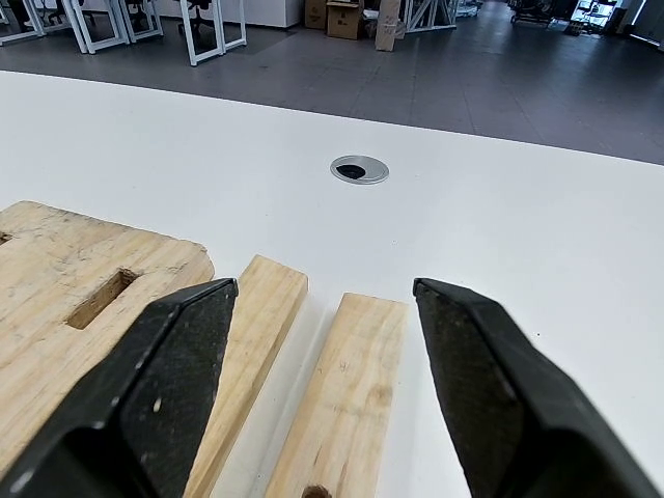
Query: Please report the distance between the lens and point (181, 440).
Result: 6.7 cm
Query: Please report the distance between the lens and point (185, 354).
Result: 7.0 cm
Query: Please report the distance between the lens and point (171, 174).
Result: 29.6 cm
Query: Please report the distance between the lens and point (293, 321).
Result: 17.5 cm
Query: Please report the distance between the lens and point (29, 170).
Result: 28.8 cm
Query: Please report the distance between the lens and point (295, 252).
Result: 22.9 cm
